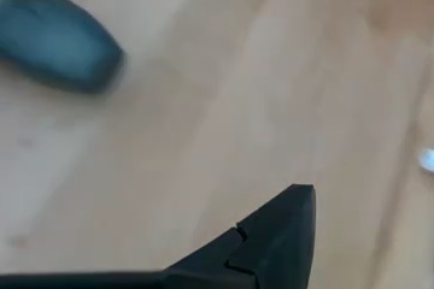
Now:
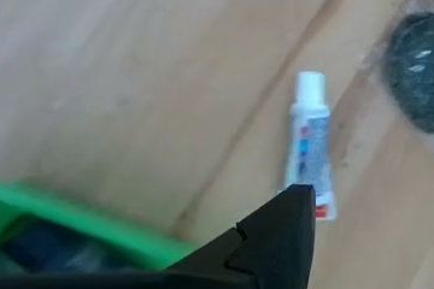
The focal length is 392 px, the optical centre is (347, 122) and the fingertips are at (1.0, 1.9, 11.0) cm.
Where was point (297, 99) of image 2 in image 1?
out of view
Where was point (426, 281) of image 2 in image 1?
out of view
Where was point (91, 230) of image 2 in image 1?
out of view
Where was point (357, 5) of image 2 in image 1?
[408, 233]
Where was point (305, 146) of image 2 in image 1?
out of view
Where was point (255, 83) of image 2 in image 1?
out of view
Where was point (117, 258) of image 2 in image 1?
out of view
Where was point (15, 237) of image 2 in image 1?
out of view
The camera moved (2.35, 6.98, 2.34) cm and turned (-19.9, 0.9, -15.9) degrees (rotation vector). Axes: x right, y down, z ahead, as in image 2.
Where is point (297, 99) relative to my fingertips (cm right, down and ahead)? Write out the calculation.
Same point in image 1: out of view, so can't triangulate
Depth by eye ≈ 25.1 cm
Right of the camera = (x − centre x) × depth / focal length = (297 − 347) × 25.1 / 392 = -3.2 cm
Down from the camera = (y − centre y) × depth / focal length = (99 − 122) × 25.1 / 392 = -1.5 cm
From the fingertips = (right, down, depth) − fingertips = (-3.2, -1.5, 25.1) − (1.0, 1.9, 11.0) = (-4.2, -3.4, 14.1) cm
Would closing now pinch that exact spot? no
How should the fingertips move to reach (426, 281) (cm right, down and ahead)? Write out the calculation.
Same point in image 1: out of view, so can't triangulate
Depth by eye ≈ 32.8 cm
Right of the camera = (x − centre x) × depth / focal length = (426 − 347) × 32.8 / 392 = 6.6 cm
Down from the camera = (y − centre y) × depth / focal length = (281 − 122) × 32.8 / 392 = 13.3 cm
From the fingertips = (right, down, depth) − fingertips = (6.6, 13.3, 32.8) − (1.0, 1.9, 11.0) = (5.6, 11.4, 21.8) cm
Would closing now pinch that exact spot? no
